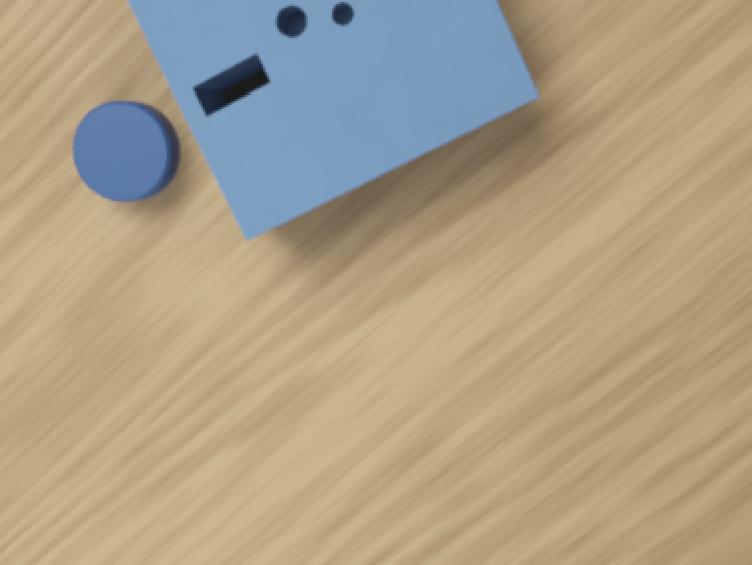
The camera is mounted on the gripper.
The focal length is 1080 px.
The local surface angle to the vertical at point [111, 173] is 90°.
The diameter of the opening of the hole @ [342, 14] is 1 centimeter.
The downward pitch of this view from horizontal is 81°.
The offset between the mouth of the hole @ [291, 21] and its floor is 2 centimeters.
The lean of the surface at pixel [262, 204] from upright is 90°.
